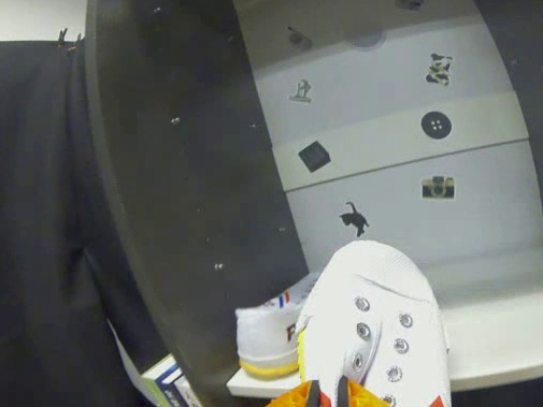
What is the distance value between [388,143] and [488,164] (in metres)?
0.138

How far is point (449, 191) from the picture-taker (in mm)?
421

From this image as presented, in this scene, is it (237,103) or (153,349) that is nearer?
(237,103)

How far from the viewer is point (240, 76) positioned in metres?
0.481

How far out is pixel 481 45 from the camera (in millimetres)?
367

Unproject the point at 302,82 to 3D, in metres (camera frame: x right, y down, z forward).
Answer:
(0.039, -0.205, 0.488)

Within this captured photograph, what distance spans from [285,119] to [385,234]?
23.9 cm

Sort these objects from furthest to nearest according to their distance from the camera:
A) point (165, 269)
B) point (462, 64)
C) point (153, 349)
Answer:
point (153, 349) → point (462, 64) → point (165, 269)

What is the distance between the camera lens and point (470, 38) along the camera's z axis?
0.372m

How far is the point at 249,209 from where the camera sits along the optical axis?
1.372ft

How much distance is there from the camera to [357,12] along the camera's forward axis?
17.14 inches

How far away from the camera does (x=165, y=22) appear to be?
1.141 feet

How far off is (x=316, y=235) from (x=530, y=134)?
0.342m

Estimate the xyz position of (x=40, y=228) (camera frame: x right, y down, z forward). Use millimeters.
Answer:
(-648, 52, 824)

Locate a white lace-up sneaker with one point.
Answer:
(380,325)

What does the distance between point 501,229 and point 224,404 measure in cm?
41.1

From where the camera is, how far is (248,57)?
20.44 inches

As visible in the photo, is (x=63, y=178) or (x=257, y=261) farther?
(x=63, y=178)
